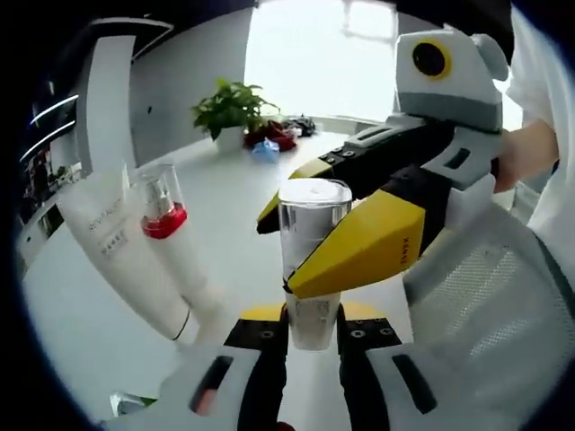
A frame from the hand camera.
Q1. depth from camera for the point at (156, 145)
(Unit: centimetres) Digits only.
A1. 205.6

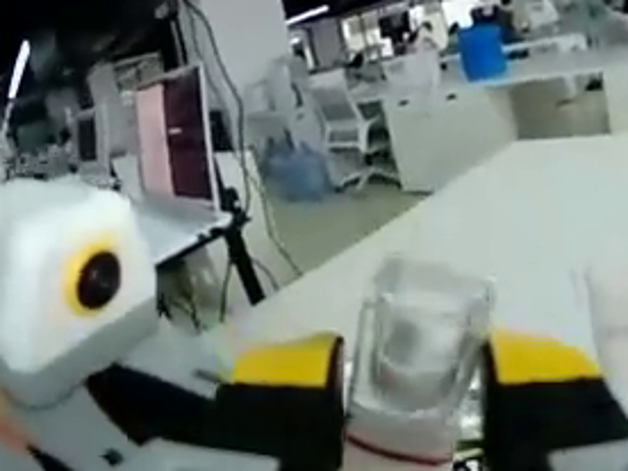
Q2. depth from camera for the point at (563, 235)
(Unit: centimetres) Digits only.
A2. 63.6

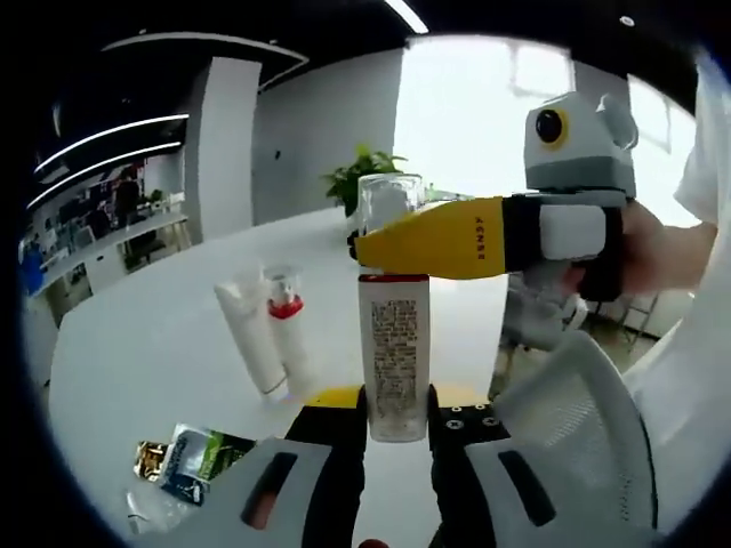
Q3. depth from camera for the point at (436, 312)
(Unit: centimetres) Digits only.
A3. 50.0

